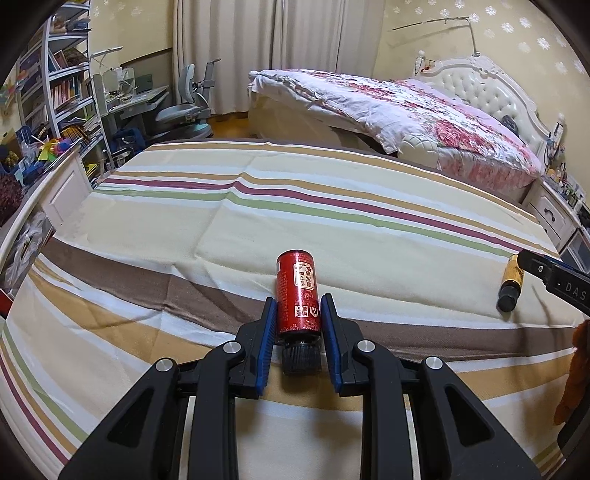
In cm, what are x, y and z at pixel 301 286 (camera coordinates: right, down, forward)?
(0.2, 2.1, 12.0)

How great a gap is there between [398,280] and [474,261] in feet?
0.335

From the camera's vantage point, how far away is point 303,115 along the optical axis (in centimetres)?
79.9

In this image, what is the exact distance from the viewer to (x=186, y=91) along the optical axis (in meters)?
1.365

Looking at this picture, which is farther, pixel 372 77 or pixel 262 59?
pixel 372 77

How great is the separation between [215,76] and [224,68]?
0.415 feet

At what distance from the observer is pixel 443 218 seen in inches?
8.46

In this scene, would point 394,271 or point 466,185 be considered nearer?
point 394,271

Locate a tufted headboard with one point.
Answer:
[479, 85]

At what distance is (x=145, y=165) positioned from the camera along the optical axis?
0.265 m

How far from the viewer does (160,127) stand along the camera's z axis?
1667mm

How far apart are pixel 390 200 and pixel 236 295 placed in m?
0.181

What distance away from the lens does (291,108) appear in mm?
905

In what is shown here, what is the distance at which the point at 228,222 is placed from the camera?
0.609 ft

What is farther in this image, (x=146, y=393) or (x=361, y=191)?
(x=361, y=191)

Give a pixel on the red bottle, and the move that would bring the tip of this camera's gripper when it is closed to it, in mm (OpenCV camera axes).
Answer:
(298, 295), offset (0, -10, -14)

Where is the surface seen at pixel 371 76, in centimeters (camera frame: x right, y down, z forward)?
(101.9, -236.6, 234.7)

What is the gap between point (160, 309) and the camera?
0.127 m

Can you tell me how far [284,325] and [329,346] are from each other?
1.17 inches
